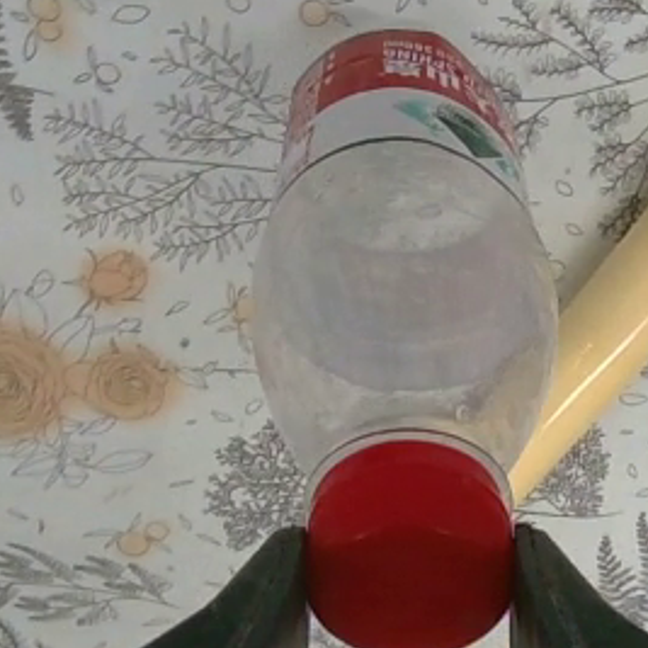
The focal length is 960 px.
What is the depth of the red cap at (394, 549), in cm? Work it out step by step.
True size ≈ 2.9 cm
Opposite edges: (309, 549), (510, 549)
Size in the image = 510 - 309 = 201 px
Depth = focal length × true size / size in the image = 960 × 2.9 / 201 = 13.9 cm
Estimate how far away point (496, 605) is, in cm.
14.0
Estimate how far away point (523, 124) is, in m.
0.311
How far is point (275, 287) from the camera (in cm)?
17.5
